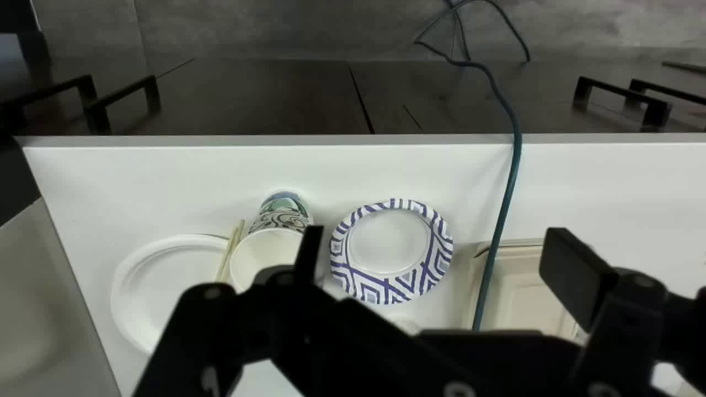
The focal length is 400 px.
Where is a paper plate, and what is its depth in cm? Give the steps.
Location: (390, 240)
Edge pixels: (331, 266), (451, 236)
Apparent size = √((451 − 331)² + (266 − 236)²) = 124 px
Real size ≈ 14.7 cm
Depth = focal length × real size ÷ apparent size = 400 × 14.7 ÷ 124 = 47.4 cm
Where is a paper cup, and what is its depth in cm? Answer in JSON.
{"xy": [268, 247], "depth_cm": 38.7}
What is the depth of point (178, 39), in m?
1.218
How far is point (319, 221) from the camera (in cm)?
49.2
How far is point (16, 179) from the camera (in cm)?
41.9
